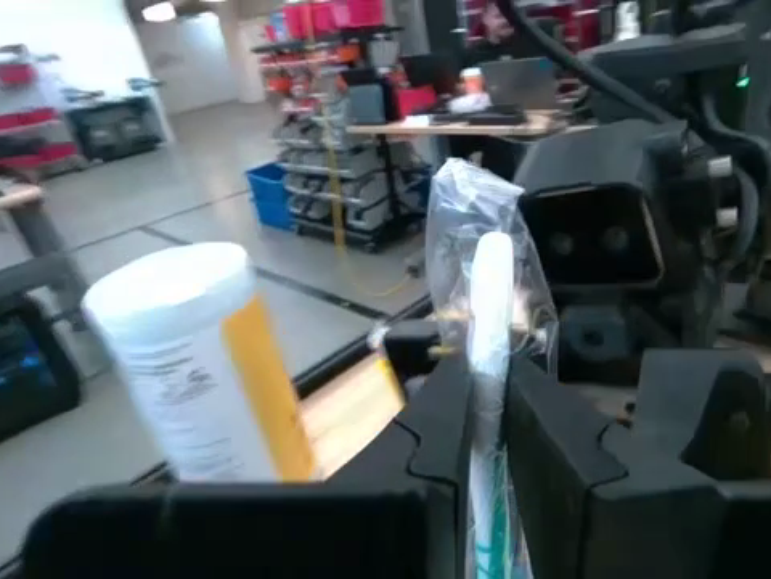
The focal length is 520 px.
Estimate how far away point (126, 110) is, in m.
5.113
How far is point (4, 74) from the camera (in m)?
4.407
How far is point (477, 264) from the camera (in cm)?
10.9
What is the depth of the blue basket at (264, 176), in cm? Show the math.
Real size ≈ 48.8 cm
Opposite edges: (264, 166), (279, 227)
Size in pixels = √((279 - 264)² + (227 - 166)²) = 63 px
Distance from the camera = focal length · real size / size in pixels = 520 · 48.8 / 63 = 402.8 cm
